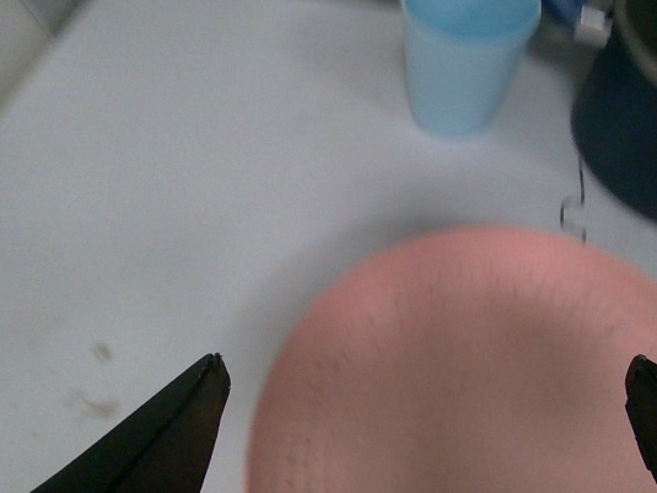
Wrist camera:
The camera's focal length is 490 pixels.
tool tip to the blue cup, in tool frame

Right by 2.1 inches, up by 2.0 inches, forward by 10.0 inches.

